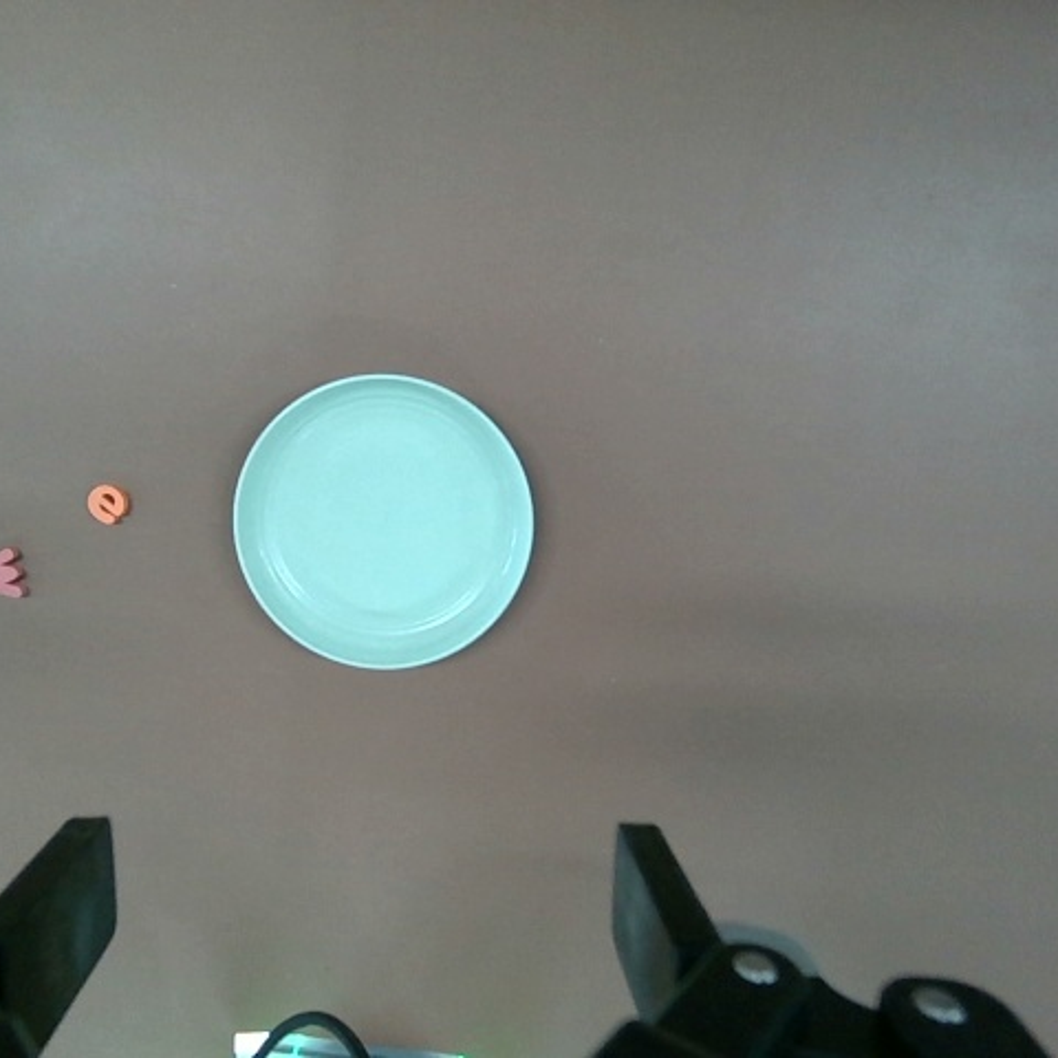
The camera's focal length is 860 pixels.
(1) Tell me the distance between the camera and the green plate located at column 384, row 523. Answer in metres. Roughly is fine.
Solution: The depth is 0.59 m.
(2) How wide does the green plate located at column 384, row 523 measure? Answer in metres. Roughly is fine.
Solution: 0.20 m wide.
